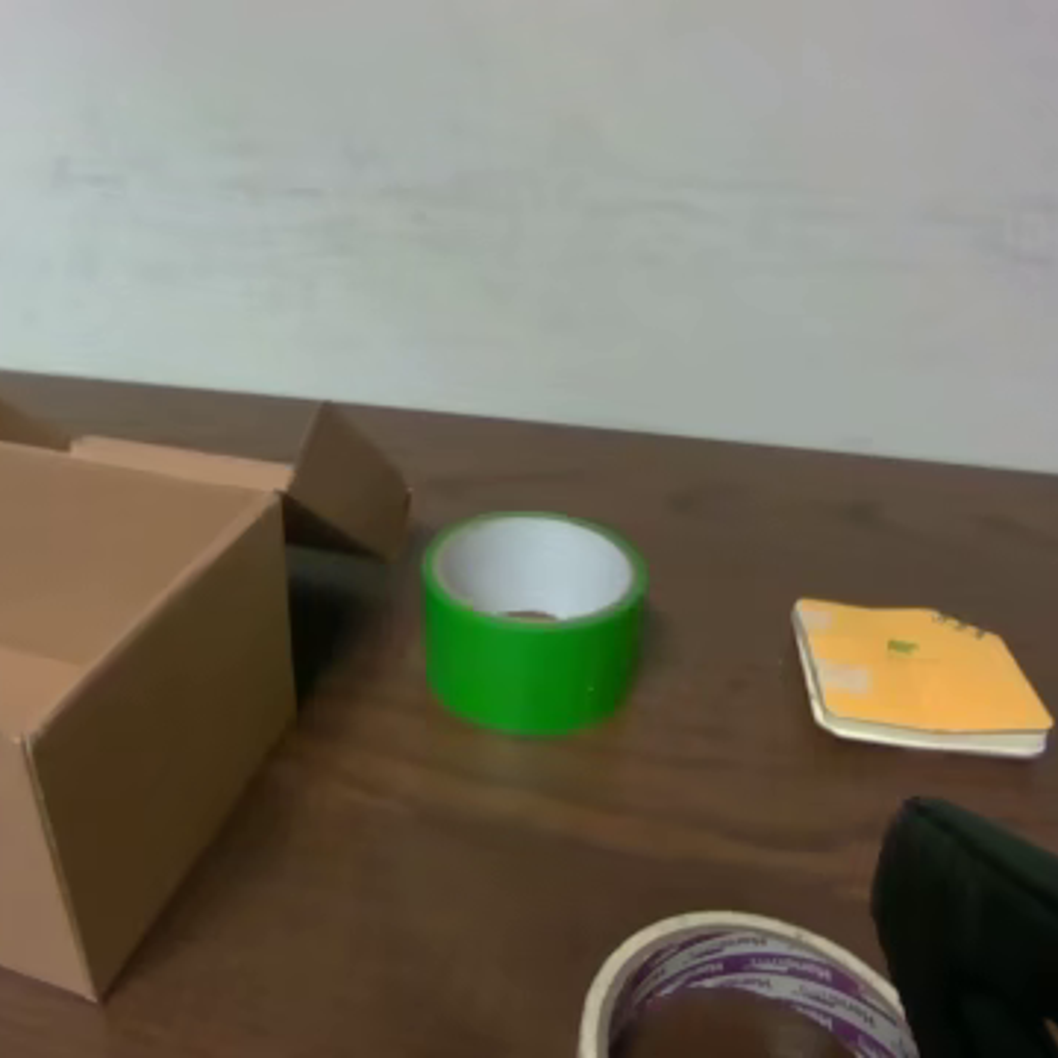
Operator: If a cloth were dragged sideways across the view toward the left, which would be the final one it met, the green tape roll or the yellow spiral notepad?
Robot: The green tape roll.
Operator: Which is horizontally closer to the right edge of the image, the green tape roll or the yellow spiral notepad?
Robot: The yellow spiral notepad.
